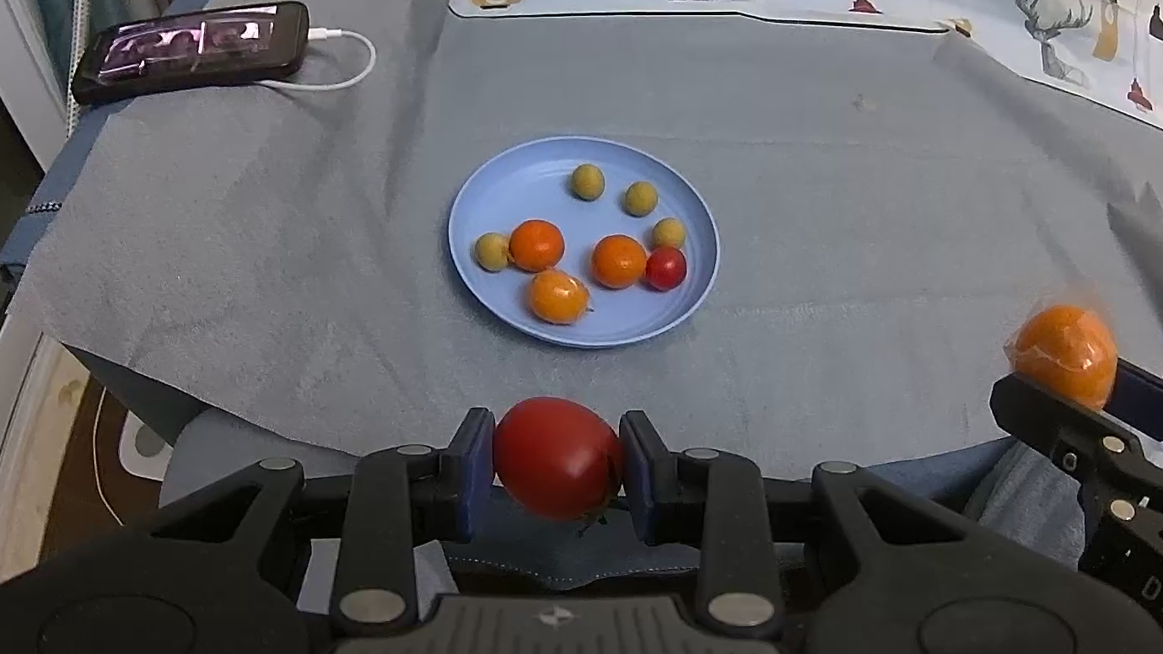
To slide the phone away from the small orange at (538,243), which way do I push it, left or right, from the camera's view?
Answer: Left
From the camera's viewpoint, should the small red tomato at (664,270) be moved right or left to close the sideways gap to the phone?
Answer: Left
